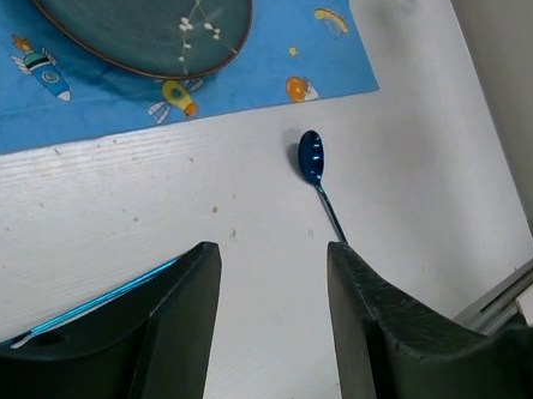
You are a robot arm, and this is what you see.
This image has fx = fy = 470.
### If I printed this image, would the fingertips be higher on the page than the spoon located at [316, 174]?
no

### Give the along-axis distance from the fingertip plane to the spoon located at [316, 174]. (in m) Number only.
0.235

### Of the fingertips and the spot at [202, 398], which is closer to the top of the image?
the fingertips

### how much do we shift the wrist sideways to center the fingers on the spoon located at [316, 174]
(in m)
right: 0.034

